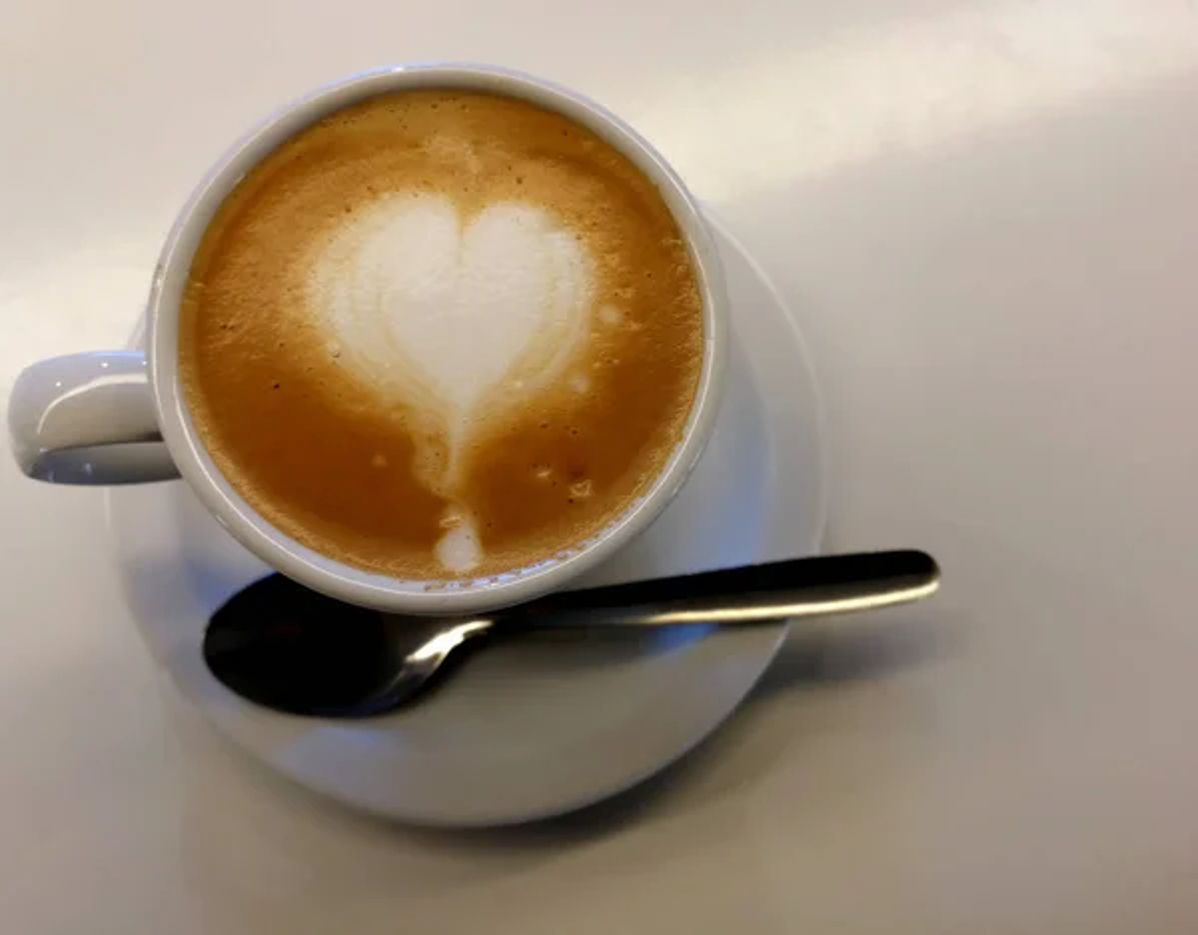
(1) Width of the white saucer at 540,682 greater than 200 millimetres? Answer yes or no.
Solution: No
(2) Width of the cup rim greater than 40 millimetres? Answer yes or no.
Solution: Yes
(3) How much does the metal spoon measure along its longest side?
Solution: I'd guess 135 millimetres.
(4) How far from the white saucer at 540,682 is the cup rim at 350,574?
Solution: The distance is about 46 millimetres.
